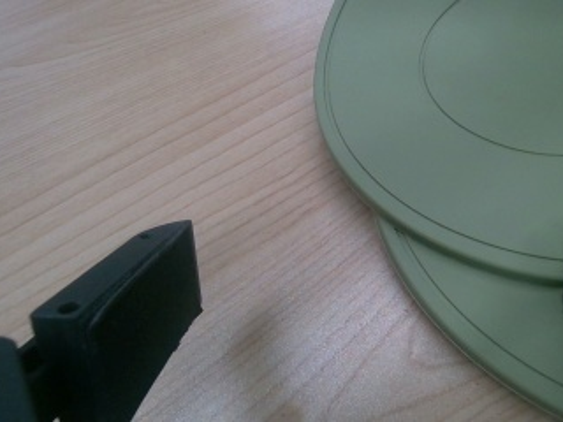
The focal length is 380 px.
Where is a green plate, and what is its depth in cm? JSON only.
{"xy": [498, 313], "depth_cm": 10.0}
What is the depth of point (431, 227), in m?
0.110
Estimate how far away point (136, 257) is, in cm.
6.9
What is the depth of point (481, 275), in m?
0.105
